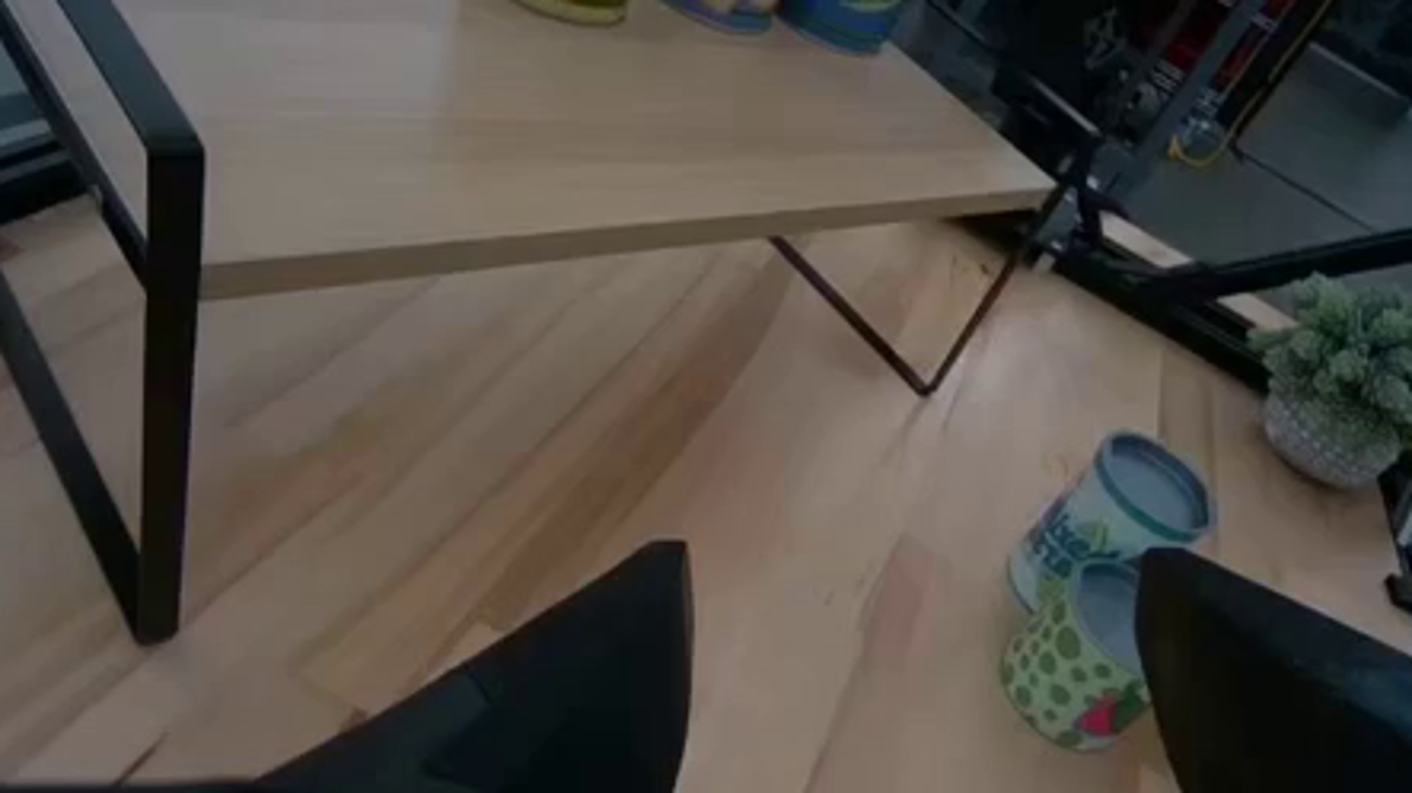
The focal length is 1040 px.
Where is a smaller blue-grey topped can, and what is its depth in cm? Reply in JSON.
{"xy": [1129, 511], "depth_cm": 46.1}
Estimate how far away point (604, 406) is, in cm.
48.3
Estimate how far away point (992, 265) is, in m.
0.766
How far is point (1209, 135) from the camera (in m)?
3.662
